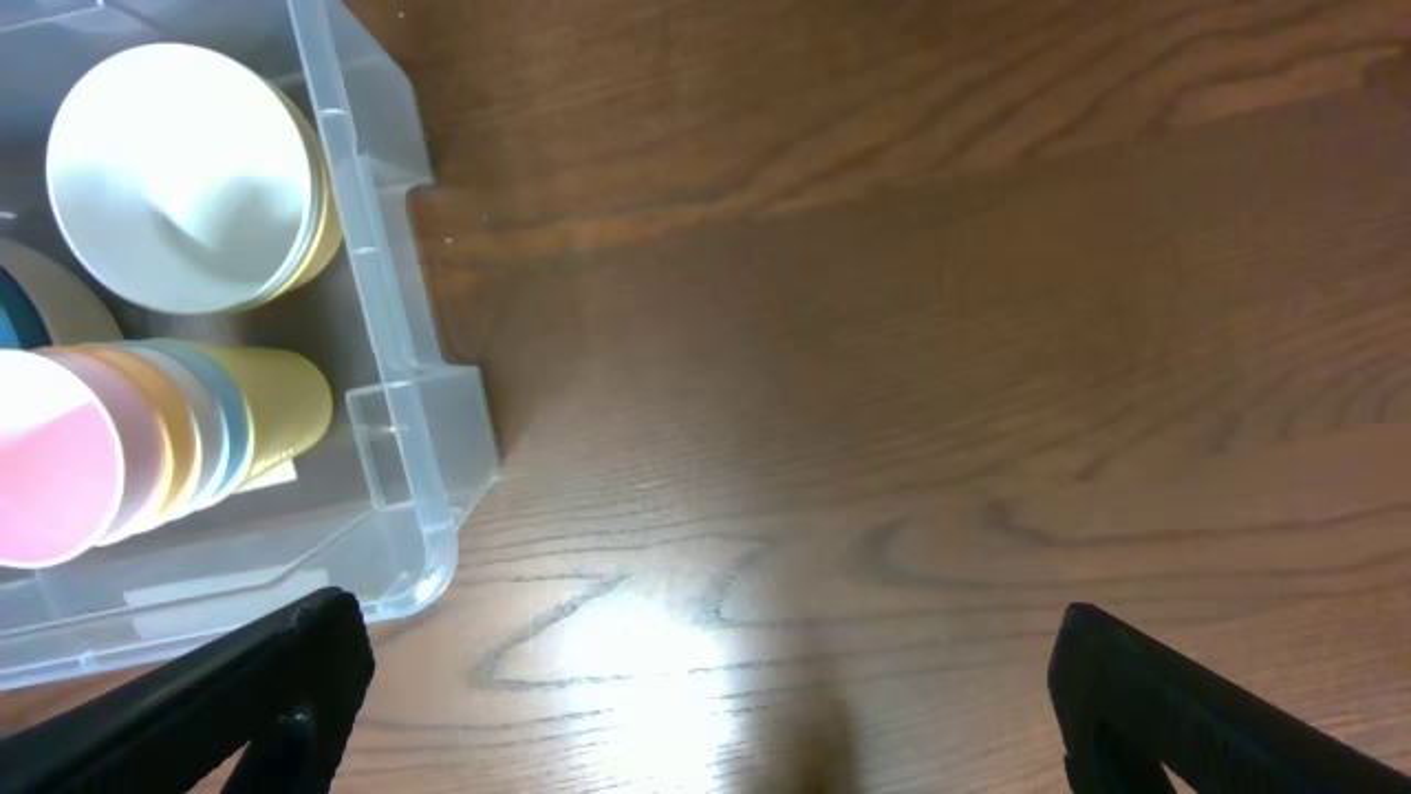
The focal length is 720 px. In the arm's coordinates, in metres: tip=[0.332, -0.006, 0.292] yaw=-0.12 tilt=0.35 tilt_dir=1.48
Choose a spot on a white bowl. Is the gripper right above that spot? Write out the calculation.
White bowl: at (179, 166)
Going straight down, the gripper lands at: (708, 414)
Error right in the image ≈ -0.255 m
Error up in the image ≈ 0.125 m
Image right, in the arm's axes = (cos(yaw), sin(yaw)) = (cos(-0.12), sin(-0.12)) = (0.993, -0.120)
Image up, in the arm's axes = (-sin(yaw), cos(yaw)) = (0.120, 0.993)
Move = error right × image right + error up × image up = -0.255 × (0.993, -0.120) + 0.125 × (0.120, 0.993) = (-0.238, 0.155) m
New position = tip + move = (0.332, -0.006) + (-0.238, 0.155) = (0.094, 0.149) m
Distance to move = √((-0.238)² + 0.155²) = 0.284 m
Lined up (within 0.02 m)? 0.284 ≥ 0.02, so no
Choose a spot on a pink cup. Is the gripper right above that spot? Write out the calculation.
Pink cup: at (60, 448)
Going straight down, the gripper lands at: (708, 414)
Error right in the image ≈ -0.220 m
Error up in the image ≈ 0.005 m, ignoring height (the point only appears below the landing spot because of the viewpoint)
Image right, in the arm's axes = (cos(yaw), sin(yaw)) = (cos(-0.12), sin(-0.12)) = (0.993, -0.120)
Image up, in the arm's axes = (-sin(yaw), cos(yaw)) = (0.120, 0.993)
Move = error right × image right + error up × image up = -0.220 × (0.993, -0.120) + 0.005 × (0.120, 0.993) = (-0.218, 0.031) m
New position = tip + move = (0.332, -0.006) + (-0.218, 0.031) = (0.114, 0.025) m
Distance to move = √((-0.218)² + 0.031²) = 0.220 m
Lined up (within 0.02 m)? 0.220 ≥ 0.02, so no
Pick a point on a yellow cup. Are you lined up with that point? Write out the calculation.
Yellow cup: at (276, 376)
Going straight down, the gripper lands at: (708, 414)
Error right in the image ≈ -0.209 m
Error up in the image ≈ 0.024 m
Image right, in the arm's axes = (cos(yaw), sin(yaw)) = (cos(-0.12), sin(-0.12)) = (0.993, -0.120)
Image up, in the arm's axes = (-sin(yaw), cos(yaw)) = (0.120, 0.993)
Move = error right × image right + error up × image up = -0.209 × (0.993, -0.120) + 0.024 × (0.120, 0.993) = (-0.205, 0.049) m
New position = tip + move = (0.332, -0.006) + (-0.205, 0.049) = (0.127, 0.043) m
Distance to move = √((-0.205)² + 0.049²) = 0.211 m
Lined up (within 0.02 m)? 0.211 ≥ 0.02, so no
